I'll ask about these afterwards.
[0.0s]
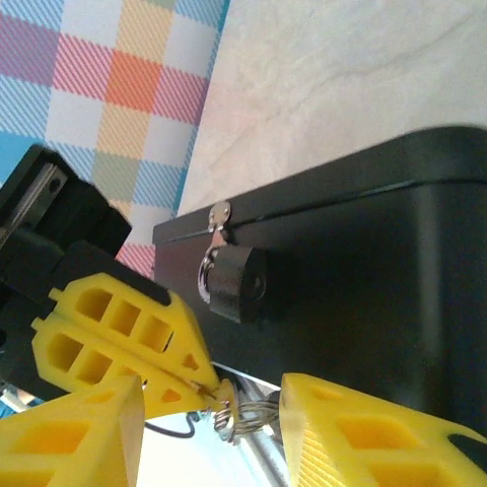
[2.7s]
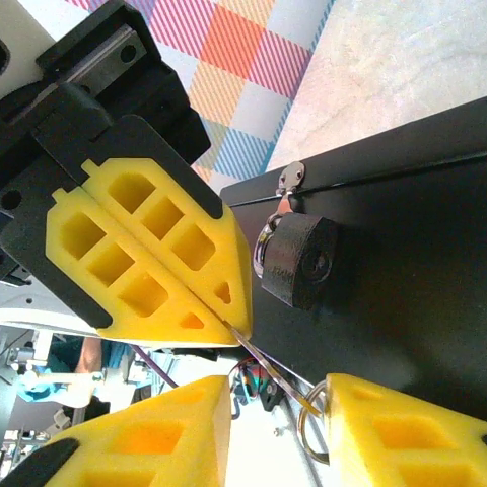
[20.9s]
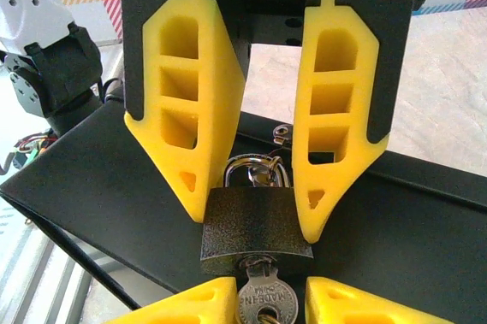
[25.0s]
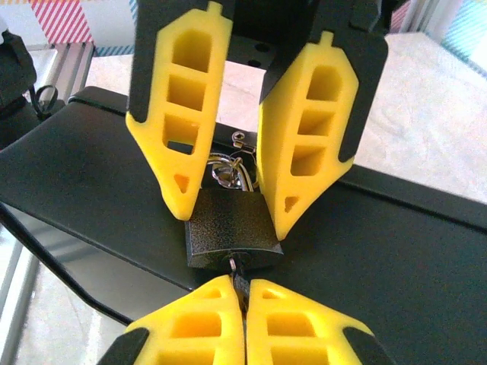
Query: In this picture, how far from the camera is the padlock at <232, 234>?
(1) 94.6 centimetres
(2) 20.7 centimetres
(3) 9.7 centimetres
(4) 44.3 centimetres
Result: 3
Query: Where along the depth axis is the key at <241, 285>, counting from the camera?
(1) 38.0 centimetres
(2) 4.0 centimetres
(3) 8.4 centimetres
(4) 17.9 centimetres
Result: 3
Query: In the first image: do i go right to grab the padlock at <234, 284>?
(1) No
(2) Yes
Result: 2
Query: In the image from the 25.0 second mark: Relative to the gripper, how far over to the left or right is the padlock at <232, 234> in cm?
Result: Left: 0.4 centimetres.
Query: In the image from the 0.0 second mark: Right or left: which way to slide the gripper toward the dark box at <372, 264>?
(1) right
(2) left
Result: 1
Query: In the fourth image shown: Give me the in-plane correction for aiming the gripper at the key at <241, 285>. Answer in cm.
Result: Left: 0.1 centimetres, up: 0.9 centimetres.
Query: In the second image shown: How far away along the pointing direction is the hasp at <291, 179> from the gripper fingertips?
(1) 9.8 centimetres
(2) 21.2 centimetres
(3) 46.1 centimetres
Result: 1
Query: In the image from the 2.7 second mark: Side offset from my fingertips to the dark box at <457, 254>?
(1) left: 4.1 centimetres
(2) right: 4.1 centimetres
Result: 2
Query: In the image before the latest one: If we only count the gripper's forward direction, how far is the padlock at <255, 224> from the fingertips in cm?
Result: 1.3 centimetres.
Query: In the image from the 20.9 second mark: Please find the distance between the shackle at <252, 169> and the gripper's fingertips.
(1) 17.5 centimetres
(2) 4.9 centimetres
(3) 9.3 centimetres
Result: 2
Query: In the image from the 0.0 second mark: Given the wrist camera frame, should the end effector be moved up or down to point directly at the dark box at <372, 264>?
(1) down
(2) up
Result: 2
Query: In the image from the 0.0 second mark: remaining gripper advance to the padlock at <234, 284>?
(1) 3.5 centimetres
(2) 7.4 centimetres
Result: 2
